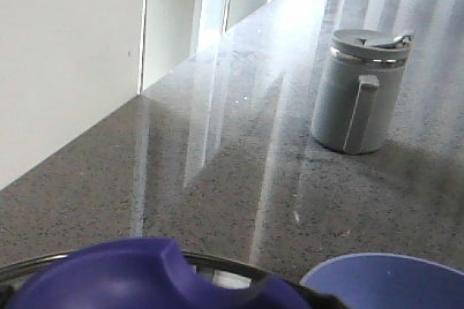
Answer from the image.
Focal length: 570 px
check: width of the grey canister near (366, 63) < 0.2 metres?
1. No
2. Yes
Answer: 2.
